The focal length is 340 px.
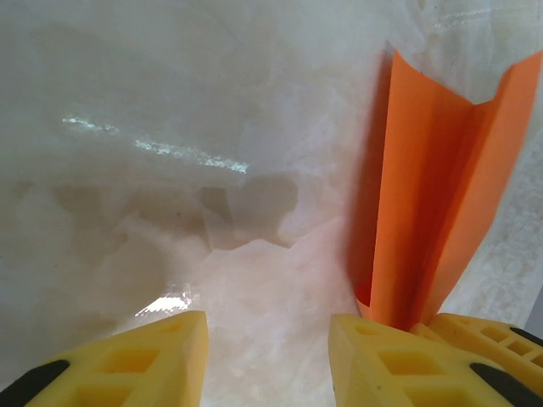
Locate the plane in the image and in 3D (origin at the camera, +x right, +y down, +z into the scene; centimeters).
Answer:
[441, 186], at (9.1, -1.0, 17.2)

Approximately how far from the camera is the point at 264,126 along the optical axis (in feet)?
0.340

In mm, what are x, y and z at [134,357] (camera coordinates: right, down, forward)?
(-29, 33, 72)

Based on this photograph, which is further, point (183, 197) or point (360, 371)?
point (183, 197)

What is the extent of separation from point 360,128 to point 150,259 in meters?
0.092

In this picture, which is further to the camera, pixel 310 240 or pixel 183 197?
pixel 310 240

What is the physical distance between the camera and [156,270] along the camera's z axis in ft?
0.313

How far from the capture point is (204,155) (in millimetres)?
94

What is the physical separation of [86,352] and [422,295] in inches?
6.06

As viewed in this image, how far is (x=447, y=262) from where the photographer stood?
0.152 meters

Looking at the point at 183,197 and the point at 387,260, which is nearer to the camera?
the point at 183,197

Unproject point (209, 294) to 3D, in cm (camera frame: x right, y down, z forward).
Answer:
(-1.8, 2.9, 11.0)

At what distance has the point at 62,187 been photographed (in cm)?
7.4

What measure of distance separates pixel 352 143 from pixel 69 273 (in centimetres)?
10.5

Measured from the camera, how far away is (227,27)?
87mm

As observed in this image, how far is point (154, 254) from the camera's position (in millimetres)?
94

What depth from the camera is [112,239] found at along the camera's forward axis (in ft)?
0.278
